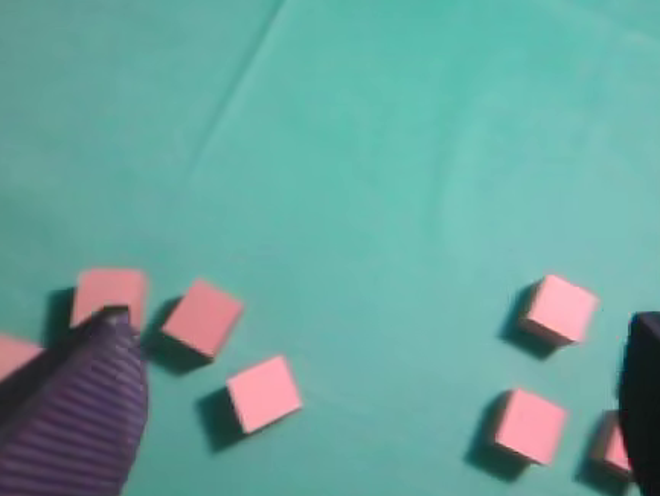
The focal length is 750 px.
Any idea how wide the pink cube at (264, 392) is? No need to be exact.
about 3 cm

